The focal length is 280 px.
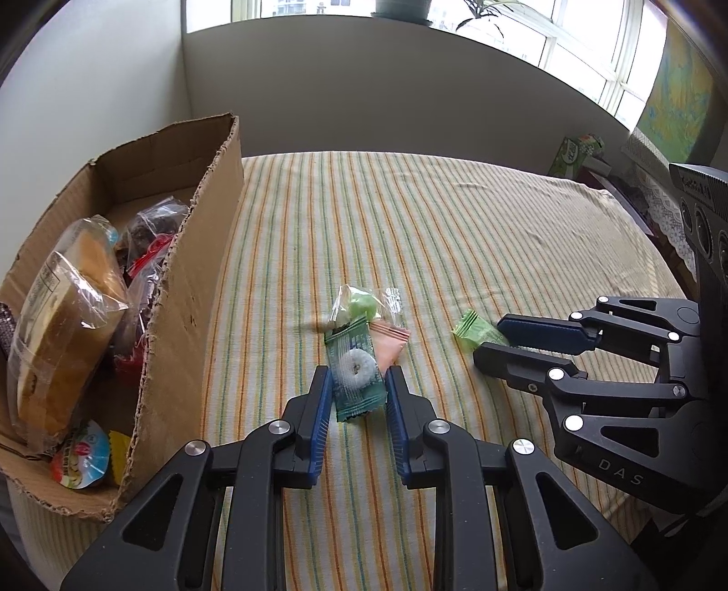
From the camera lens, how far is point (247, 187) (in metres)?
0.21

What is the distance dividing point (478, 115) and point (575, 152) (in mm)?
377

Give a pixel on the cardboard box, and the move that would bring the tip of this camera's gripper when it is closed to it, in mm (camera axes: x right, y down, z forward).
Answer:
(182, 282), offset (-65, -42, -41)

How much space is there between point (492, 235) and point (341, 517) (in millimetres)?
213

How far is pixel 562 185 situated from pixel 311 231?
0.37 meters

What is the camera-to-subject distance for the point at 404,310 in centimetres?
15.3

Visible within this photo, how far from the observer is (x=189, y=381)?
92 mm

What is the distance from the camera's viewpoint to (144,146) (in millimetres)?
163

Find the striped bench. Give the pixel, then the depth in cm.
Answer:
(410, 237), 18.9 cm

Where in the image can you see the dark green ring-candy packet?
[355,371]

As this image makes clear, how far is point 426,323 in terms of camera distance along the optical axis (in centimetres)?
15.0

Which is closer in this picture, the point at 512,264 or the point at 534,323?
the point at 534,323

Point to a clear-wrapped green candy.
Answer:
(362, 307)

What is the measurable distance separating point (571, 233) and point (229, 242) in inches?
12.64

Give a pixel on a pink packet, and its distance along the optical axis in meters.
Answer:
(387, 343), 0.134 meters

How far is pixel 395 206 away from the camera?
208 mm

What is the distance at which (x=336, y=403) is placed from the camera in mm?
116

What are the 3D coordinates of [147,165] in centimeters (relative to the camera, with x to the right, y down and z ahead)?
(-19.2, -12.5, 17.7)

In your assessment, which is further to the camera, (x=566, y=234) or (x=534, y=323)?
(x=566, y=234)

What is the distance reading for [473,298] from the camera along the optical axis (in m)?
0.16

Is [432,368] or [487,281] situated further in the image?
[487,281]

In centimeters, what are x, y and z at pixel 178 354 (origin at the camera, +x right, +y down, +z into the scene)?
(-6.4, 1.9, 8.4)
